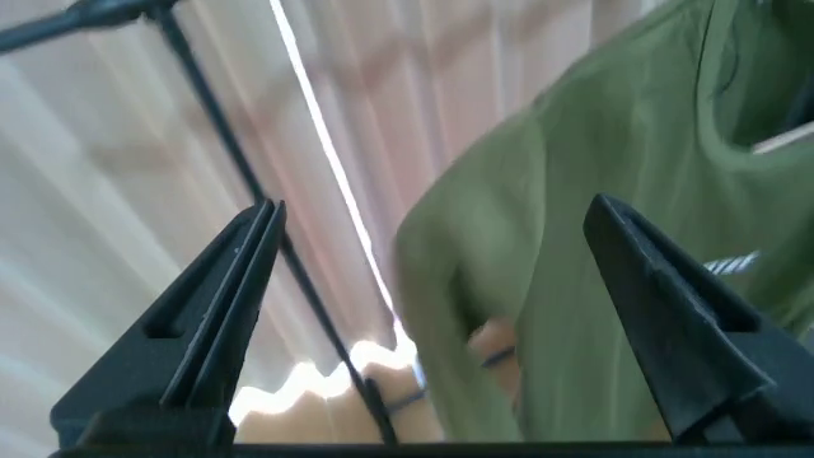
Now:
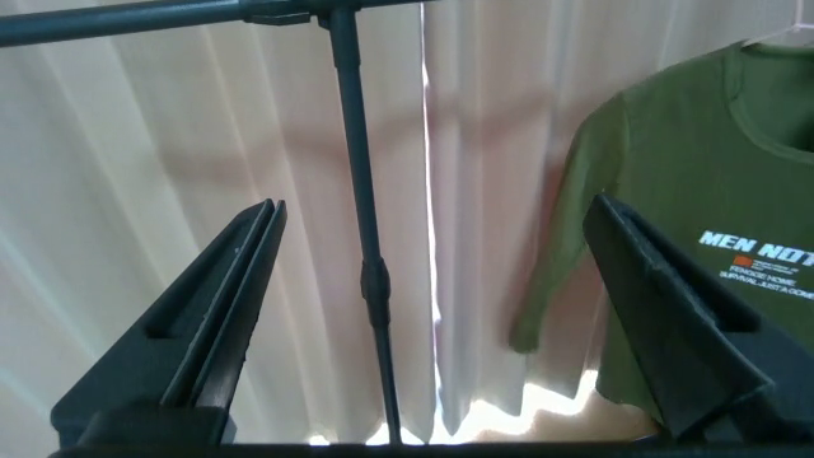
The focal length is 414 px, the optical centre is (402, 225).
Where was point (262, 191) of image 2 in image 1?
[182, 167]
